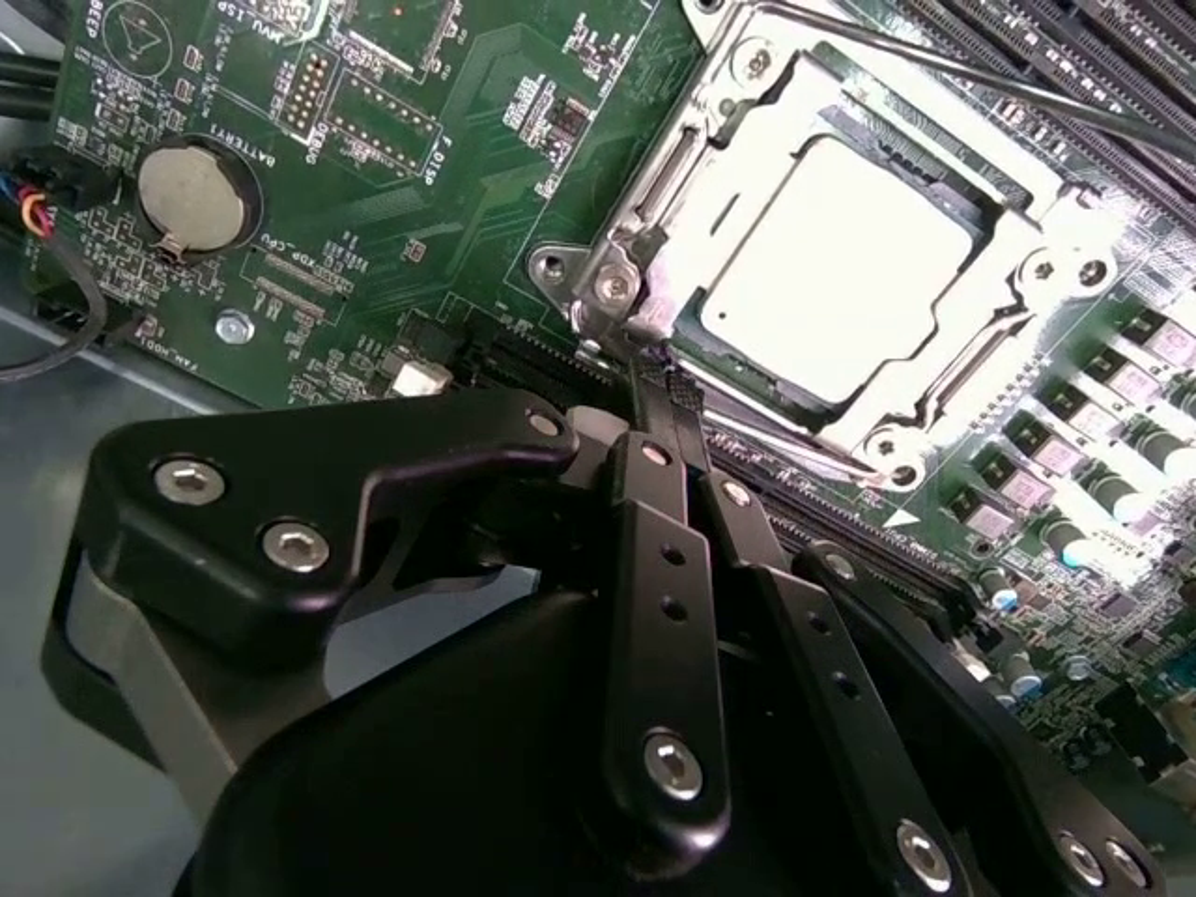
<question>Please give distance of the cpu cover at pixel (1047, 245) from the coin battery at pixel (197, 197).</question>
<answer>Just about 163 mm.</answer>
<question>Find the true width of the coin battery.</question>
<answer>Maybe 24 mm.</answer>
